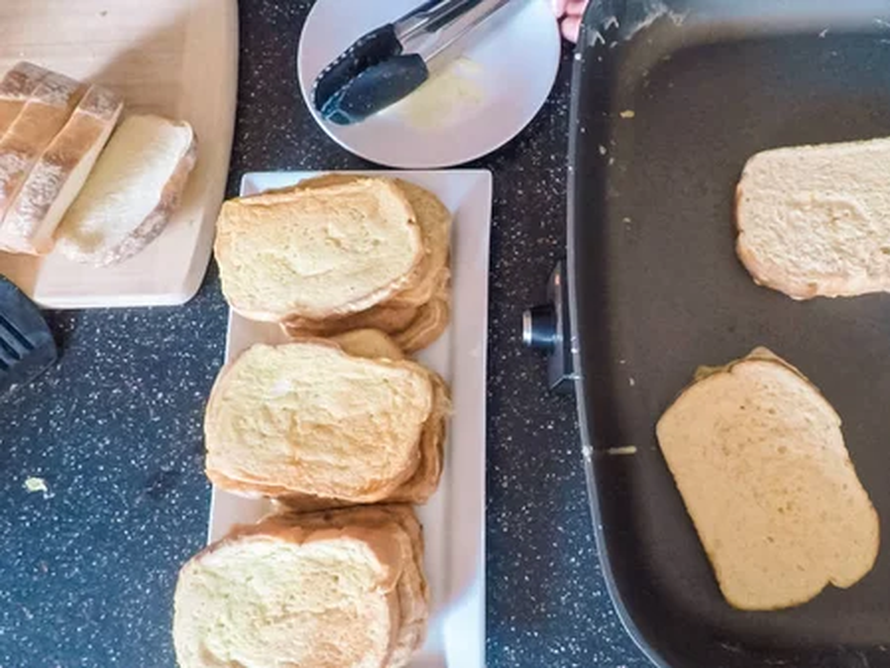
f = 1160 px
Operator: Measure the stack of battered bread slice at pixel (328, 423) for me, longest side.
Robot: 13.0 centimetres, roughly.
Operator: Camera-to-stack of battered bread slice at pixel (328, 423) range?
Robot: The stack of battered bread slice at pixel (328, 423) sits about 63.5 centimetres away.
